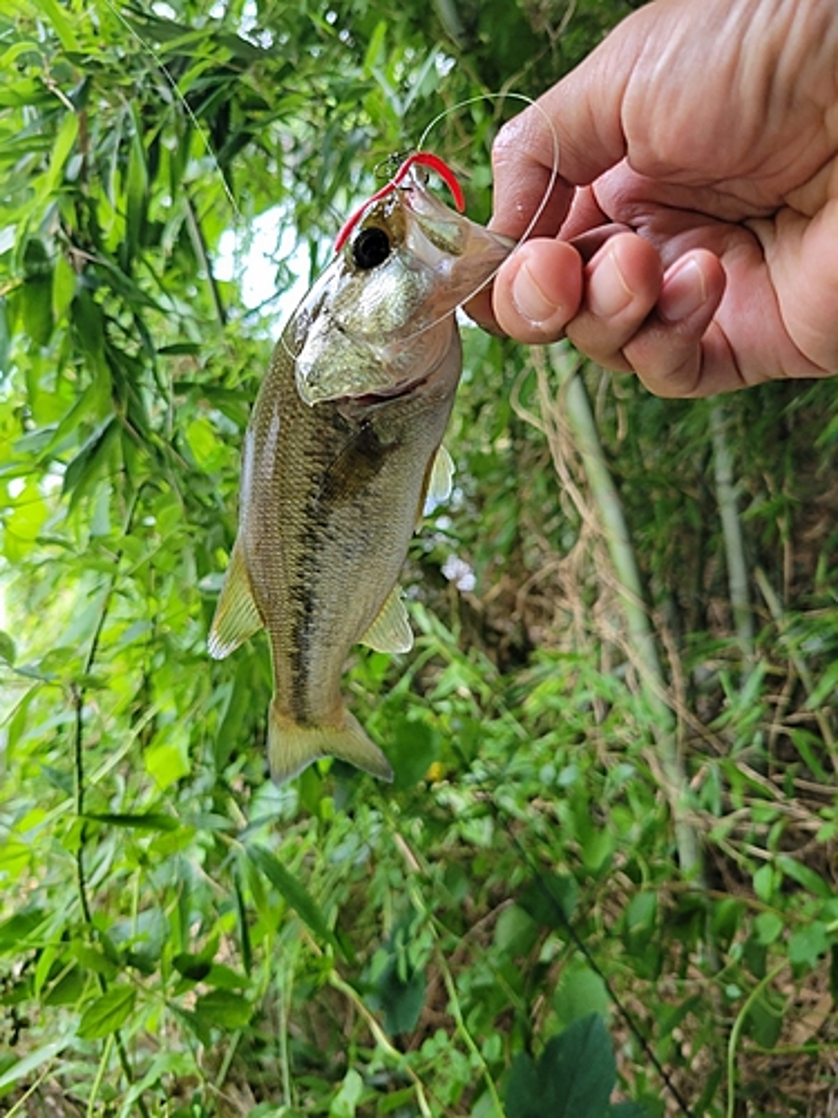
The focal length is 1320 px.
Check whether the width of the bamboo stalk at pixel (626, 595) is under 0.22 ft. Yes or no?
yes
